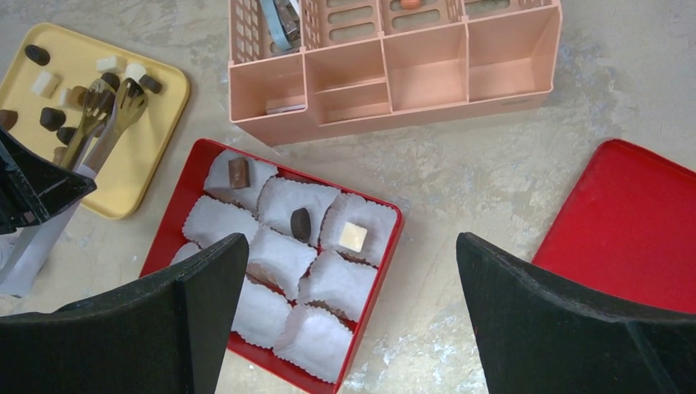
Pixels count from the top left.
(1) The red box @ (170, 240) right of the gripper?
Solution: No
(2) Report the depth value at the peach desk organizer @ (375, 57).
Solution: Approximately 0.374 m
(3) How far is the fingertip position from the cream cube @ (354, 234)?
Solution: Approximately 0.243 m
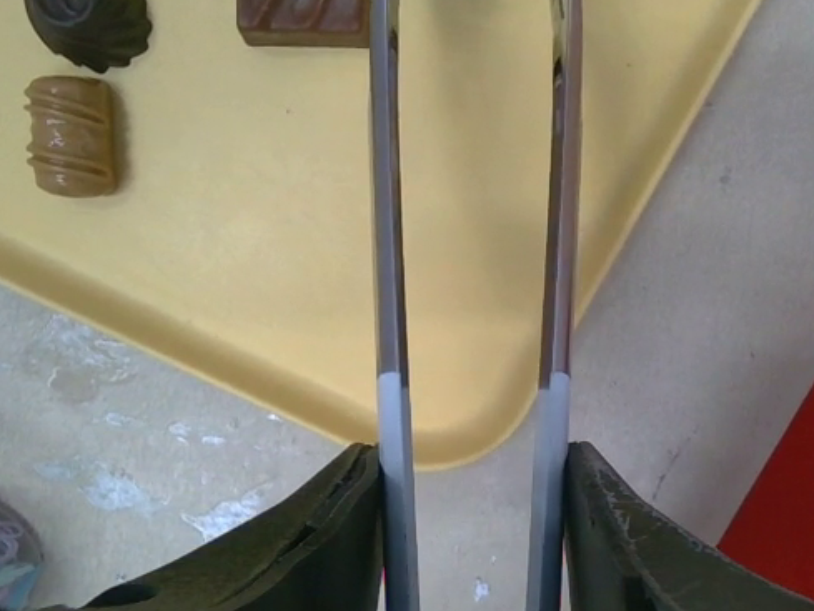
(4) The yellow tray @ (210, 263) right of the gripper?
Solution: No
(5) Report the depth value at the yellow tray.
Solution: Approximately 0.211 m
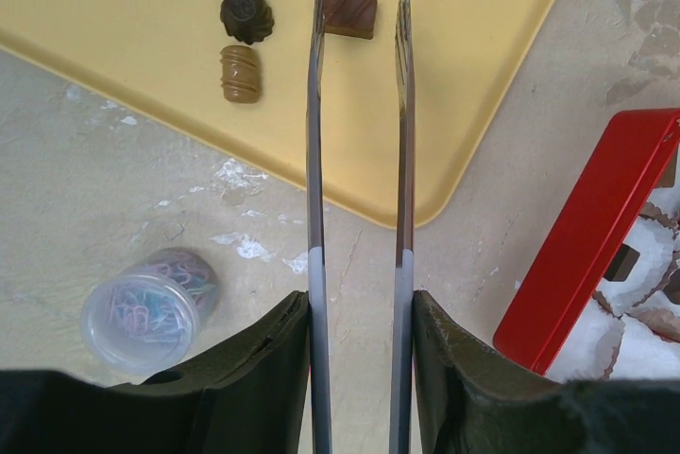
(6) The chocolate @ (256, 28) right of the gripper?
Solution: No
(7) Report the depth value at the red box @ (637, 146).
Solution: Approximately 0.244 m
